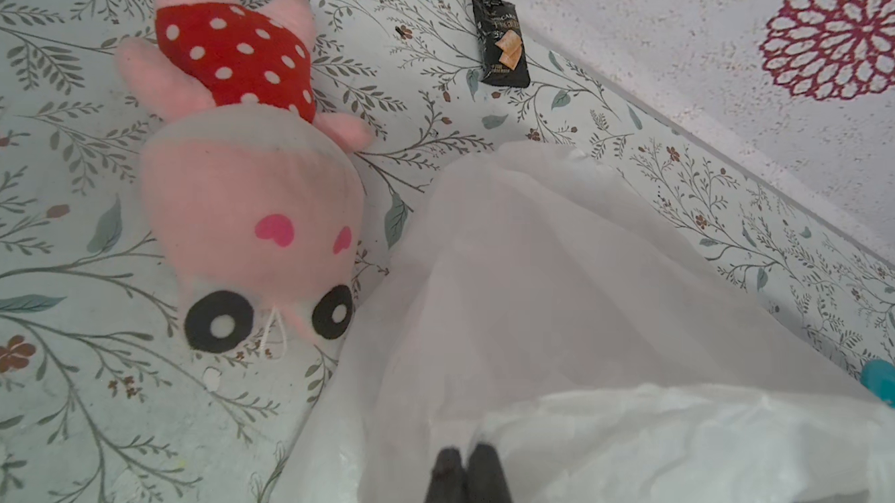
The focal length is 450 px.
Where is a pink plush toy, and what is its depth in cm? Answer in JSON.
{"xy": [251, 183], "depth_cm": 20.0}
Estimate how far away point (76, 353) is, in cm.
21.9
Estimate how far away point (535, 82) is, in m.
0.438
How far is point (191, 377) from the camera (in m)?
0.234
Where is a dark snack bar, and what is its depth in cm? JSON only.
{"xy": [492, 10], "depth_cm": 41.3}
